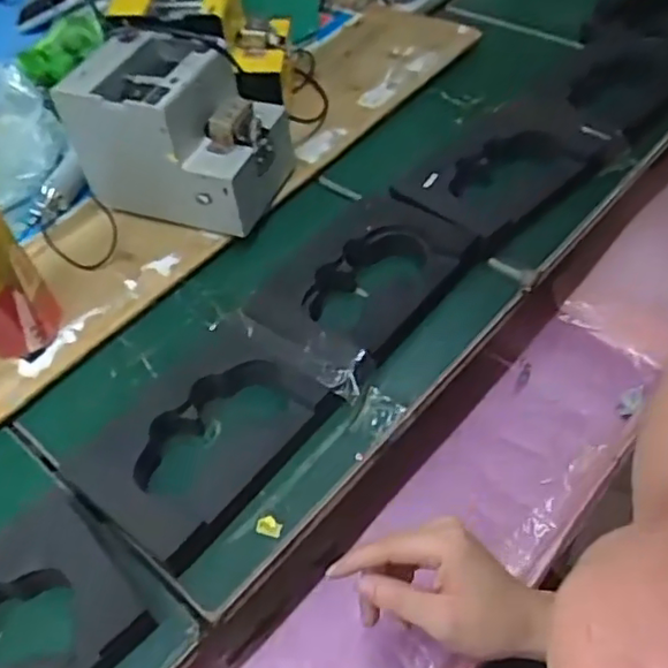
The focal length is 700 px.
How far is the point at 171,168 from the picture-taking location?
26.31 inches

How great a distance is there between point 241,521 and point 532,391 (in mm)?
323

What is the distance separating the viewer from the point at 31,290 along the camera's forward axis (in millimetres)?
598

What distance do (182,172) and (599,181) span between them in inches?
16.71

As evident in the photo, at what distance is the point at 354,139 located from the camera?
2.712 feet

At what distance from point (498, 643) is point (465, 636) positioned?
0.021m

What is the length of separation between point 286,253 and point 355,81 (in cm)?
32.8

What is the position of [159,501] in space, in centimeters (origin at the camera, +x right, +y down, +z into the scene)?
(-12.8, 12.3, 51.1)

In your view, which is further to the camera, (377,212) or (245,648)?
(377,212)

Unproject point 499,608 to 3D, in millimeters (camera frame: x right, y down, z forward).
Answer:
(106, 176, 447)

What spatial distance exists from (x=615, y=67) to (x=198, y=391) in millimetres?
634

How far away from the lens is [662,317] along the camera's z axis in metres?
0.728

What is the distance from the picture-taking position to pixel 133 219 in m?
0.736

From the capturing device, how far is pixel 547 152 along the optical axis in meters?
0.751

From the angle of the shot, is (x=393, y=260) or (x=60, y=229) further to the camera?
(x=60, y=229)

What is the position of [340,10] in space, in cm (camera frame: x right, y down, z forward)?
(0.9, -47.8, 103.0)

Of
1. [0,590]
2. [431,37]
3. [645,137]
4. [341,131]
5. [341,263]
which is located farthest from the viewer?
[431,37]

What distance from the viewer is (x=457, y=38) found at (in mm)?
930

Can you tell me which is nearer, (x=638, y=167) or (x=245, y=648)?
(x=245, y=648)

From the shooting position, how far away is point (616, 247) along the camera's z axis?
0.776 m

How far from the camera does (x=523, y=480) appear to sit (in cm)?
62.7

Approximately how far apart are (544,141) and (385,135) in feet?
0.597

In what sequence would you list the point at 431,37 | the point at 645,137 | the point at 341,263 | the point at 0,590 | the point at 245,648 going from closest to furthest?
the point at 0,590
the point at 245,648
the point at 341,263
the point at 645,137
the point at 431,37
